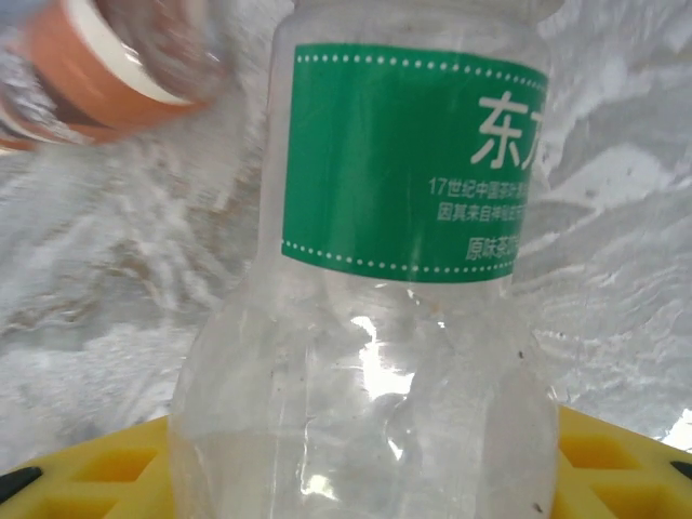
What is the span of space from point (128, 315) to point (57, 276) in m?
0.06

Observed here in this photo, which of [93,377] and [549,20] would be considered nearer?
[549,20]

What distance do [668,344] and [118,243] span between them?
0.25 meters

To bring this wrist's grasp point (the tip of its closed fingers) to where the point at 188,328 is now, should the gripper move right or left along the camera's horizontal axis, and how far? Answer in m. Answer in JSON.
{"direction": "left", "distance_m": 0.080}

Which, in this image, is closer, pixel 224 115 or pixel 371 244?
pixel 371 244

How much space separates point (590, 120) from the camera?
14.3cm

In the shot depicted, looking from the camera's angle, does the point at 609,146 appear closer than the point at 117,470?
No

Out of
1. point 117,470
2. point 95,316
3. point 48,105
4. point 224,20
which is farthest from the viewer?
point 95,316

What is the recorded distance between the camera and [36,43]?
159mm

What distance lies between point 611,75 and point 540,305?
3.22 inches

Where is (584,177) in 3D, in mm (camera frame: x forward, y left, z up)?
(145, -82, 28)

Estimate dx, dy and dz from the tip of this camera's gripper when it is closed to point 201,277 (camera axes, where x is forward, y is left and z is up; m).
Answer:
(0.113, 0.073, 0.027)

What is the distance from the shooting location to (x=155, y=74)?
0.504 ft

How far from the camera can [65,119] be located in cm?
17.6

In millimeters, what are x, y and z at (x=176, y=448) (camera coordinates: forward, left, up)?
(70, 28, -31)

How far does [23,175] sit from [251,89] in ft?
0.55

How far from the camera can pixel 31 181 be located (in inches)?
9.97

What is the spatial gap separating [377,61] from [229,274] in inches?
6.01

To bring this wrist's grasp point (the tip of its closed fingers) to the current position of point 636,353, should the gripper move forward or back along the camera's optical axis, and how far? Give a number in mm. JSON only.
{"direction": "forward", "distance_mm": 46}

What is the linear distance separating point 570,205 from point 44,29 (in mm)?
202

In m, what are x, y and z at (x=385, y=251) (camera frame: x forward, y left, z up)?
(0.071, -0.006, 0.001)

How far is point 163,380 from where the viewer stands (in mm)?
217

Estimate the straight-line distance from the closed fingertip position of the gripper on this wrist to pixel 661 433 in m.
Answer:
0.11

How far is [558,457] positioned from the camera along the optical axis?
0.07m

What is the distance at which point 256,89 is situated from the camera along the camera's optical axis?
193 mm

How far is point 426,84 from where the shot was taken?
0.07m

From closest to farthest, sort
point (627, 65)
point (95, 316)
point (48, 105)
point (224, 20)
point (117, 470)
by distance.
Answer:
1. point (117, 470)
2. point (627, 65)
3. point (48, 105)
4. point (224, 20)
5. point (95, 316)
